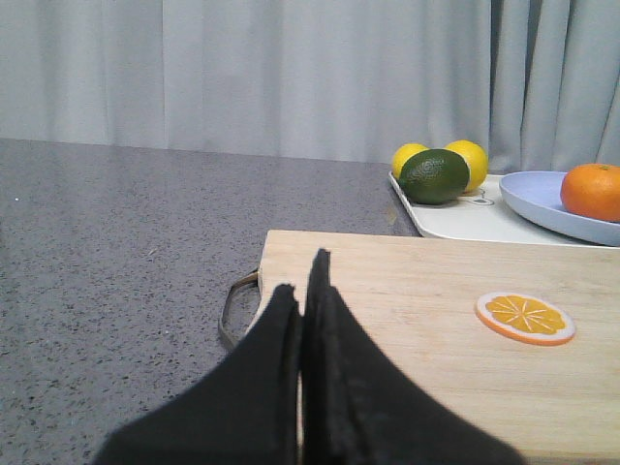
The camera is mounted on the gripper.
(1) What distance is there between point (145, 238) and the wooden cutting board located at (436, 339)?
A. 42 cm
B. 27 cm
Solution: B
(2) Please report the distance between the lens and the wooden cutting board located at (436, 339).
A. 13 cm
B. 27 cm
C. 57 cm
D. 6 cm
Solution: B
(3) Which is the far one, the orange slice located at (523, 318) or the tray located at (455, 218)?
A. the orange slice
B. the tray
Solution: B
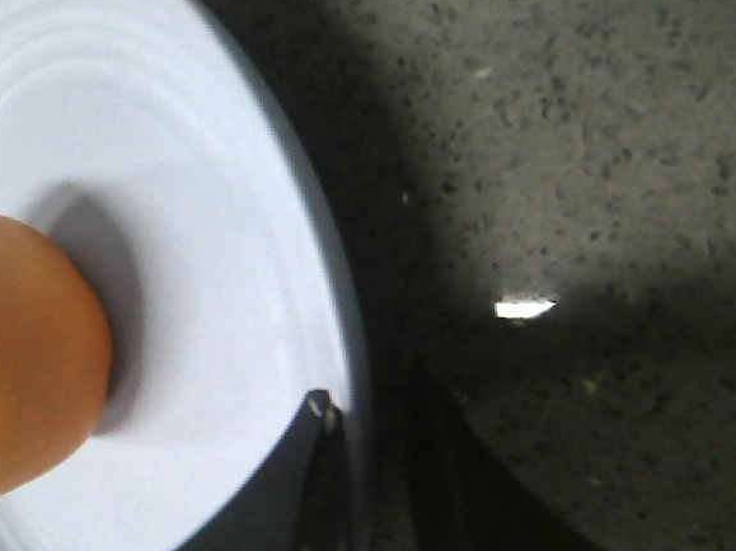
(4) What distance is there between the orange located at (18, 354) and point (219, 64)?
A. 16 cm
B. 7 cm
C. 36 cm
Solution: B
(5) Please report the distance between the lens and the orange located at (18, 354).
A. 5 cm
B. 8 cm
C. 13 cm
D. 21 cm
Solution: C
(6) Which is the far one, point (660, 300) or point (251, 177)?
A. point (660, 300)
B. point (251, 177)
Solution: B
